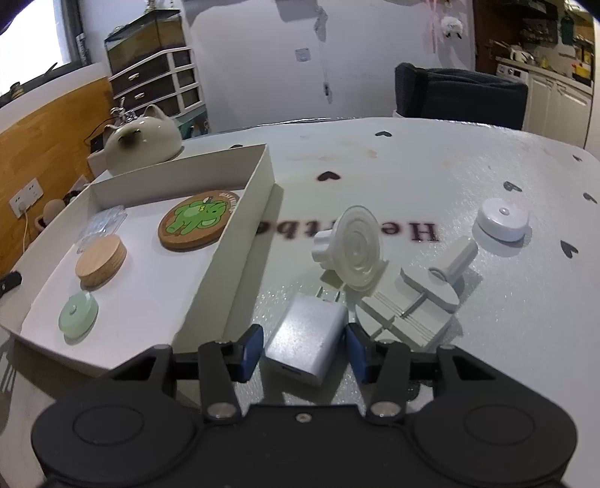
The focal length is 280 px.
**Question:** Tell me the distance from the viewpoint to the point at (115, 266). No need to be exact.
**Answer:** about 241 mm

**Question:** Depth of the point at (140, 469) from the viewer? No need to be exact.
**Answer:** about 33 mm

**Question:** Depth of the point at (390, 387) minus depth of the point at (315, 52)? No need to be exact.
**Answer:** about -797 mm

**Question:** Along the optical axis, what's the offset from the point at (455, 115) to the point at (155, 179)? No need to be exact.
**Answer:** about -218 mm

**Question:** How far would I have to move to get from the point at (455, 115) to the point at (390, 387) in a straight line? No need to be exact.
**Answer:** about 714 mm

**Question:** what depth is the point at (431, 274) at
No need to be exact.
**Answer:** about 167 mm

